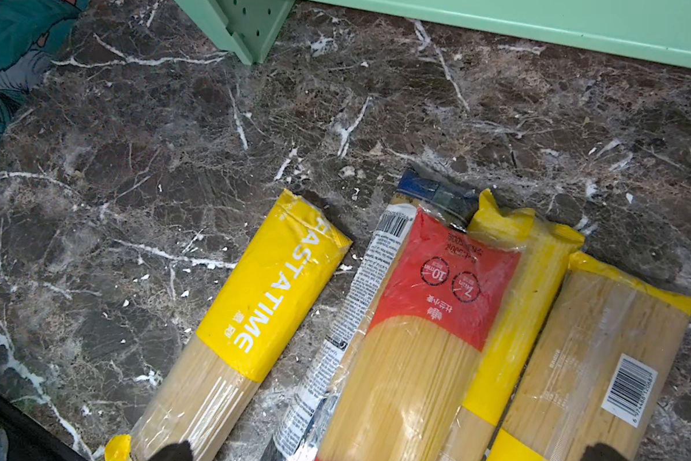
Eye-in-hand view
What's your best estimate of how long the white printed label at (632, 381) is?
0.039 meters
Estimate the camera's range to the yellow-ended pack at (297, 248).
0.350 meters
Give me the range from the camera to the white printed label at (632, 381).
0.265 meters
